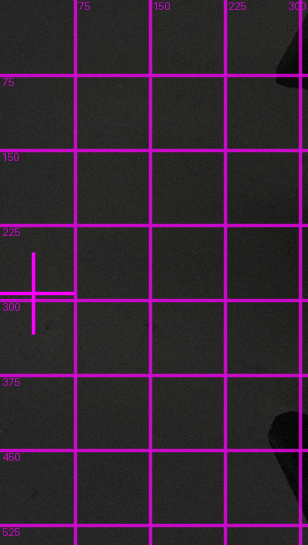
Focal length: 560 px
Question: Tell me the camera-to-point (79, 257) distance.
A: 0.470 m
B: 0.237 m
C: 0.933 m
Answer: B: 0.237 m

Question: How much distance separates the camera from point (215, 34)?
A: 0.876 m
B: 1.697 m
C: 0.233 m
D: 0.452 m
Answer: C: 0.233 m

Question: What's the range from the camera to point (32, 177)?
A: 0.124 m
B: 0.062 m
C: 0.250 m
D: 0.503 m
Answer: C: 0.250 m

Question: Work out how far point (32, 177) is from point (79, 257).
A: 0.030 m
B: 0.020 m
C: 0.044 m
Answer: C: 0.044 m

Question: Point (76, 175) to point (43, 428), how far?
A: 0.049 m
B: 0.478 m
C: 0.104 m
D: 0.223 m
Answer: C: 0.104 m

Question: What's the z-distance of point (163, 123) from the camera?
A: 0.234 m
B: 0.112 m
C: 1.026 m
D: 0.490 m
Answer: A: 0.234 m

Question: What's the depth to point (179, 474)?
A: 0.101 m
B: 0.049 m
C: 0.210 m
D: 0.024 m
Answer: C: 0.210 m

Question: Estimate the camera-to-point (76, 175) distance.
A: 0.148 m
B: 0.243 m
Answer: B: 0.243 m

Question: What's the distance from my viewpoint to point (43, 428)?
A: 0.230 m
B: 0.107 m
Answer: A: 0.230 m

